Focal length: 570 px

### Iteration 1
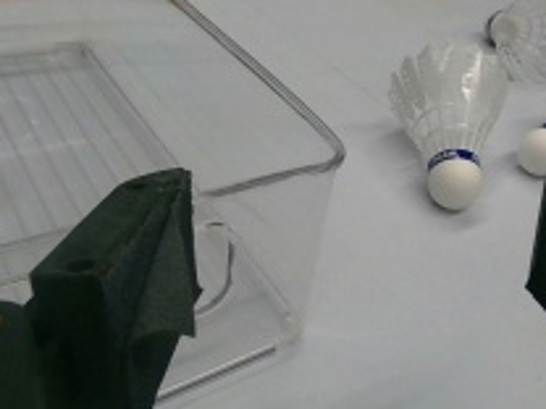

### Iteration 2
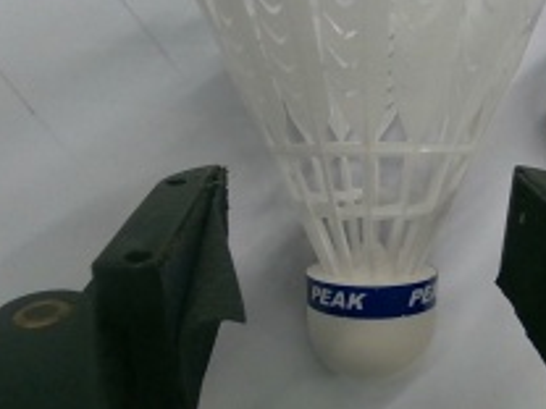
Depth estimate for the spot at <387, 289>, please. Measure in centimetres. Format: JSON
{"result_cm": 9.8}
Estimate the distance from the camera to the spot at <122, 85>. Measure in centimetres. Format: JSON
{"result_cm": 13.0}
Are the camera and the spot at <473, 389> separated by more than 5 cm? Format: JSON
{"result": true}
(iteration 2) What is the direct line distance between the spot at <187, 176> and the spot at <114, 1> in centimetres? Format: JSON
{"result_cm": 5.1}
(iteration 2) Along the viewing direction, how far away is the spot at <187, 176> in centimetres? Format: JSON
{"result_cm": 10.6}
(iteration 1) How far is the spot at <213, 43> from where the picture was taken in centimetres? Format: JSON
{"result_cm": 21.0}
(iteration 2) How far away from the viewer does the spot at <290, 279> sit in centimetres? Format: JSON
{"result_cm": 12.5}
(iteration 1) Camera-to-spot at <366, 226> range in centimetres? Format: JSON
{"result_cm": 25.4}
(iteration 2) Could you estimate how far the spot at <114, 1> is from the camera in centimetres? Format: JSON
{"result_cm": 13.3}
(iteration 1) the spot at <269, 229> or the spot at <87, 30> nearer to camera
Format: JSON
{"result": "spot at <269, 229>"}
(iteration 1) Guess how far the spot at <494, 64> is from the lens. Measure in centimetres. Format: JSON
{"result_cm": 28.3}
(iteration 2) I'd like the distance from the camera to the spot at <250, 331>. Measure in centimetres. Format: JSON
{"result_cm": 12.3}
